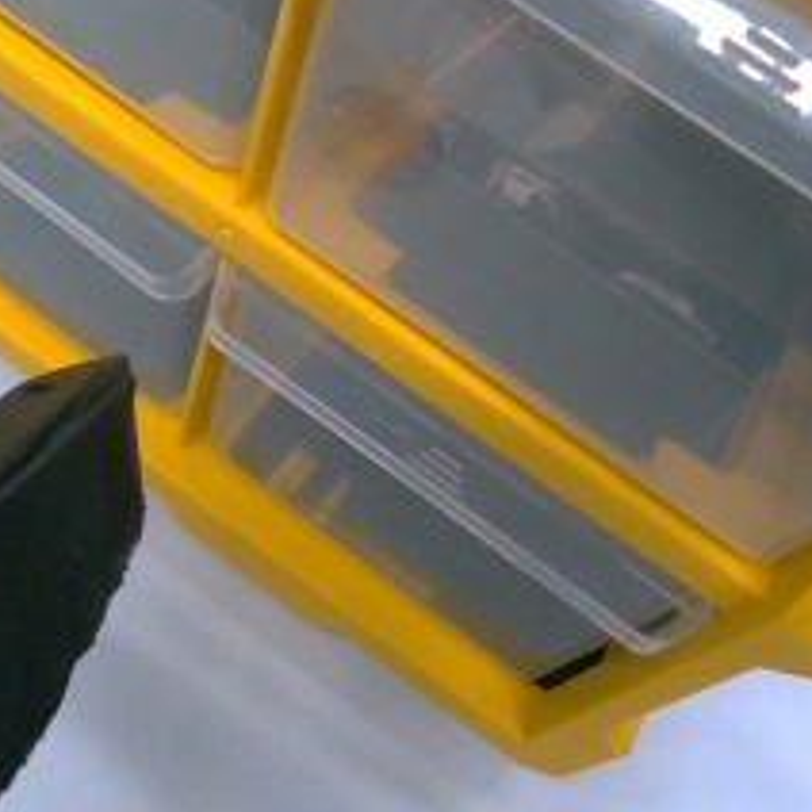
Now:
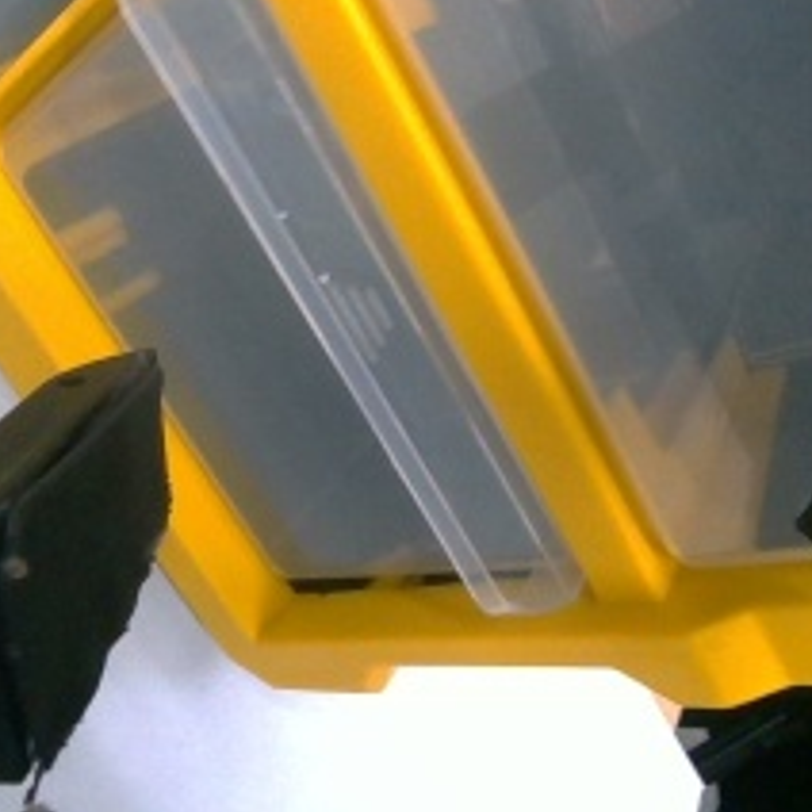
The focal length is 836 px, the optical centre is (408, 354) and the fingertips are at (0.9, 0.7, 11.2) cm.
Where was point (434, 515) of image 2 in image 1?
[565, 593]
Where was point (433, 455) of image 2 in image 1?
[540, 549]
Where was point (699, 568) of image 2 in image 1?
[776, 559]
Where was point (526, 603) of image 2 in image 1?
[670, 636]
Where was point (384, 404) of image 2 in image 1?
[486, 525]
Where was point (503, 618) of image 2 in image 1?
[662, 653]
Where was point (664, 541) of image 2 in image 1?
[739, 550]
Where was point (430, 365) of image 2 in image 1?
[504, 484]
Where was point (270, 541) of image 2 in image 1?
[505, 654]
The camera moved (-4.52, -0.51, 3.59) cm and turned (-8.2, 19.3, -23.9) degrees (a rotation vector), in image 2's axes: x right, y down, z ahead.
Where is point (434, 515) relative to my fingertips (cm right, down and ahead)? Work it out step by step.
Same point in image 1: (565, 593)
Lens distortion: small
With the camera's turn undone = (565, 593) rotated by (8.2, -19.3, 23.9) degrees = (204, 456)
Parallax in x = 204 - 434 = -230 px
Pixels from centre = 204 - 408 = -204 px
Depth = (focal length · move right - pixels from centre · move ahead) / parallax = (836 · (-4.52) - (-204) · 3.59) / (-230) = (-3778.72 - (-732.36)) / (-230) = -3046.36 / (-230) = 13.2 cm
Right of the camera = (x - centre x) · depth / focal length = (434 - 408) · 13.2 / 836 = 0.4 cm
Down from the camera = (y - centre y) · depth / focal length = (515 - 354) · 13.2 / 836 = 2.5 cm
From the fingertips = (right, down, depth) - fingertips = (0.4, 2.5, 13.2) - (0.9, 0.7, 11.2) = (-0.5, 1.8, 2.0) cm
Would the fingertips close on that exact spot? no
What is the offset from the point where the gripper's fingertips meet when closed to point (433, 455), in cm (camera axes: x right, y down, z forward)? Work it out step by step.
Same point in image 1: (540, 549)
Lens distortion: small
With the camera's turn undone = (540, 549) rotated by (8.2, -19.3, 23.9) degrees = (198, 409)
Parallax in x = 198 - 433 = -235 px
Pixels from centre = 198 - 408 = -210 px
Depth = (focal length · move right - pixels from centre · move ahead) / parallax = (836 · (-4.52) - (-210) · 3.59) / (-235) = (-3778.72 - (-753.9)) / (-235) = -3024.82 / (-235) = 12.9 cm
Right of the camera = (x - centre x) · depth / focal length = (433 - 408) · 12.9 / 836 = 0.4 cm
Down from the camera = (y - centre y) · depth / focal length = (455 - 354) · 12.9 / 836 = 1.6 cm
From the fingertips = (right, down, depth) - fingertips = (0.4, 1.6, 12.9) - (0.9, 0.7, 11.2) = (-0.5, 0.9, 1.7) cm
Would the fingertips close on that exact spot? maybe
